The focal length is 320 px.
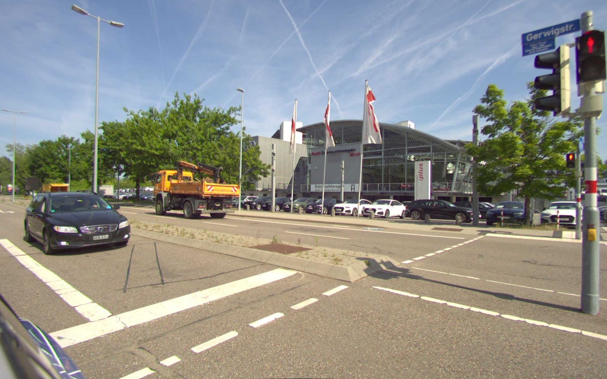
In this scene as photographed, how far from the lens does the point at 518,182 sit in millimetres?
14614

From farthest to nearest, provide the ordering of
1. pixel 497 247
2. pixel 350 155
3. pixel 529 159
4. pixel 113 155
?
pixel 113 155 → pixel 350 155 → pixel 529 159 → pixel 497 247

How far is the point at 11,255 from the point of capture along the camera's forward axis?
7635 mm

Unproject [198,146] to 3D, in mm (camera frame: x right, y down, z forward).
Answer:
(-10130, -4080, 31757)

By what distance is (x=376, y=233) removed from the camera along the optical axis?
13.0 metres

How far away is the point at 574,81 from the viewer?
390cm

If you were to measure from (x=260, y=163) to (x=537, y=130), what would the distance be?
2107 centimetres

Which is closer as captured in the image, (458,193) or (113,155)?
(458,193)

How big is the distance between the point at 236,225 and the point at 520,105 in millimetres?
14391

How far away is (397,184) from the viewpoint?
37107 millimetres

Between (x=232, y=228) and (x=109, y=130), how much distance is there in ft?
114

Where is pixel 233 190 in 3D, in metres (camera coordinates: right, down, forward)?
(-3.73, 0.10, 18.08)

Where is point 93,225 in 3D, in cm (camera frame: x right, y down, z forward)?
(-522, 92, 802)

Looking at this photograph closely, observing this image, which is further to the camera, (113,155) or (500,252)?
(113,155)

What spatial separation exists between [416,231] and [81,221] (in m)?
12.5

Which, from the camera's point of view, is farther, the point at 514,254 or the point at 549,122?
the point at 549,122

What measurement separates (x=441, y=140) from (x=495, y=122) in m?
20.8

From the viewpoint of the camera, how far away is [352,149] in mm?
42544

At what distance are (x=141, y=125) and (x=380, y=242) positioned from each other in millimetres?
29531

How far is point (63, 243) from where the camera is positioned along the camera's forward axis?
25.0ft

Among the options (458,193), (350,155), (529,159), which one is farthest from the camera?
(350,155)

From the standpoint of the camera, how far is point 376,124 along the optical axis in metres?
19.8

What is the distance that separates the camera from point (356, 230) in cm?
1438
